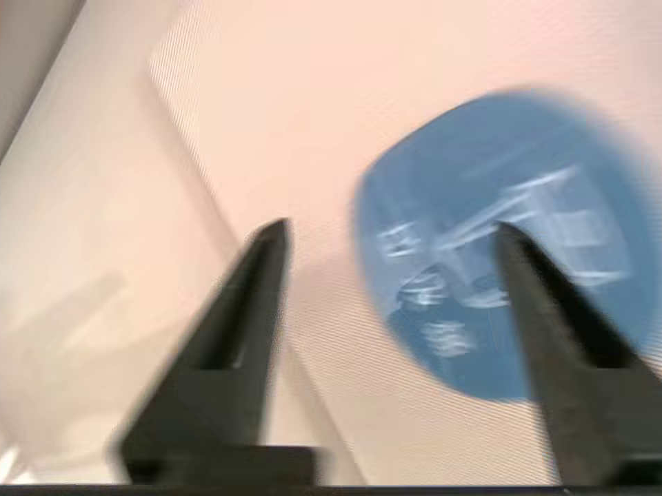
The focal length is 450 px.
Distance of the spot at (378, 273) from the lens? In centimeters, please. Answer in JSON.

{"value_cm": 18.5}

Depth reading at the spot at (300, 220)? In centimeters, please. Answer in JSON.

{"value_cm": 20.3}

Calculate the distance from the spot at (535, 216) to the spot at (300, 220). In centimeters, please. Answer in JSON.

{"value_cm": 10.2}

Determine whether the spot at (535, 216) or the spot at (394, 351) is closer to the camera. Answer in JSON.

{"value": "spot at (535, 216)"}

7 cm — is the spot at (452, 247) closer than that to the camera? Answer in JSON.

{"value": false}

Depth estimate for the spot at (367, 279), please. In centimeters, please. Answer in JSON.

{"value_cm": 19.0}

